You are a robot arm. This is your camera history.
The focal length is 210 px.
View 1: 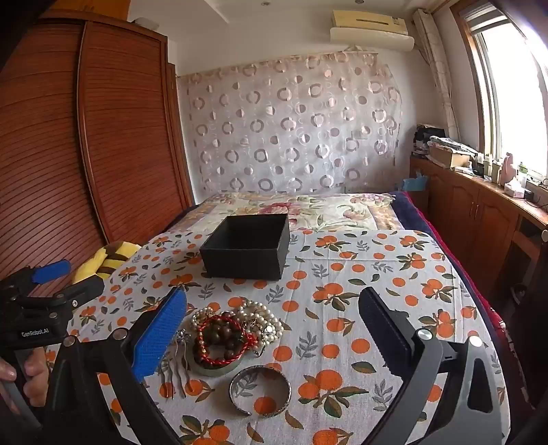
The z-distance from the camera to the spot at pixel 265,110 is 1.90 metres.
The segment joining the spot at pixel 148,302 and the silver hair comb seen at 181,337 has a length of 0.11 metres.
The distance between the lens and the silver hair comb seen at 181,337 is 0.23 metres.
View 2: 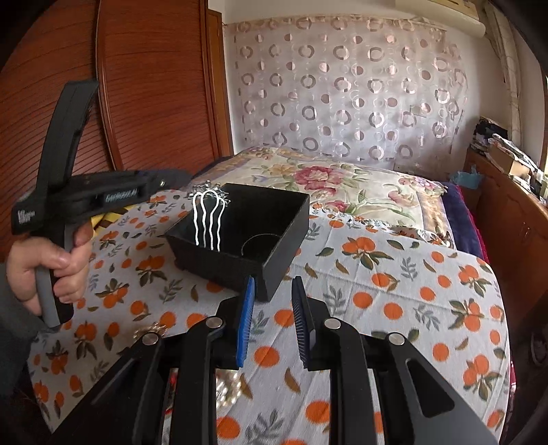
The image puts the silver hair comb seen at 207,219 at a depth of 0.26 metres.
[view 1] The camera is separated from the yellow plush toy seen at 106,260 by 0.54 metres.
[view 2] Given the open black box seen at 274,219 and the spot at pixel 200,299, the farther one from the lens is the open black box seen at 274,219.
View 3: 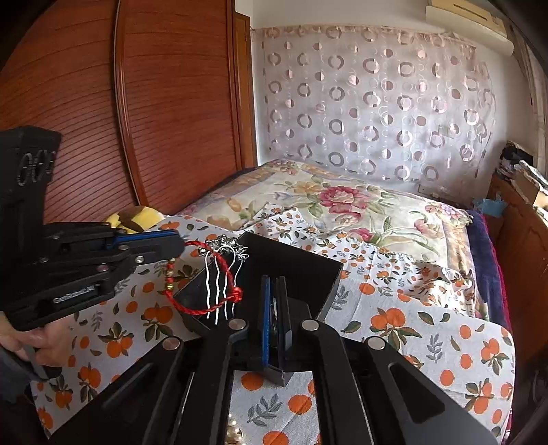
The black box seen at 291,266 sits 0.24 metres from the camera.
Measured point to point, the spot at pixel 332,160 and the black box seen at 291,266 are 1.94 metres apart.
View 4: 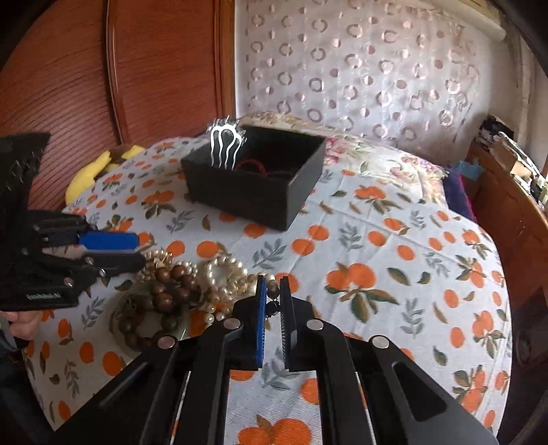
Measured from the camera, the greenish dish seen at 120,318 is 0.13 metres away.
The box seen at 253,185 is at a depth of 0.18 metres.
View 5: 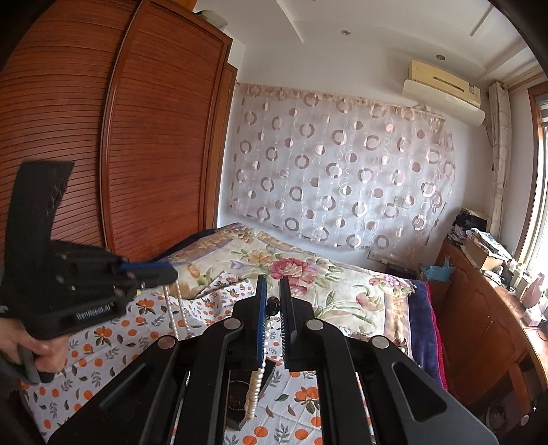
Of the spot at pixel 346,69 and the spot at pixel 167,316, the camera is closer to the spot at pixel 167,316.
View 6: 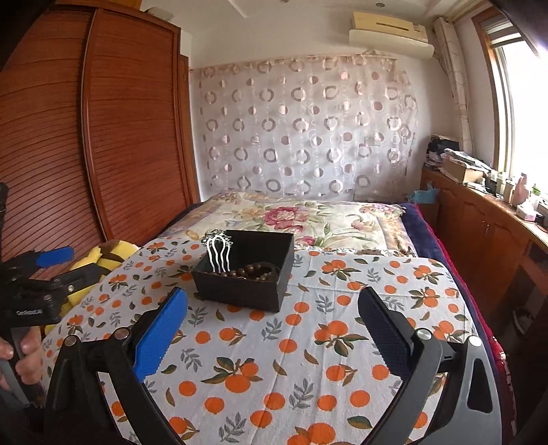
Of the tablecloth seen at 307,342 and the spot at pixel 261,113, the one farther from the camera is the spot at pixel 261,113.
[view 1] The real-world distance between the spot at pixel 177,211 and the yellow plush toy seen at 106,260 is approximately 0.87 metres.
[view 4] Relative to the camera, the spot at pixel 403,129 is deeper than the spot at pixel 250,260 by 1.33 metres.
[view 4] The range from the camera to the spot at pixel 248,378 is 0.11 metres.
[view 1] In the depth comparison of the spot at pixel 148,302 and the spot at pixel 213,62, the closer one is the spot at pixel 148,302.
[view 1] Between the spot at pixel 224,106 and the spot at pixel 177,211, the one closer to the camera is the spot at pixel 177,211.
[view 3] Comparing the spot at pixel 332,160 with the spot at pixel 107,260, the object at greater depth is the spot at pixel 332,160.
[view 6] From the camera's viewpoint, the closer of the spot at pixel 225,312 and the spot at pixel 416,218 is the spot at pixel 225,312.
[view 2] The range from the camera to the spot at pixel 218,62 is 1.62 metres.
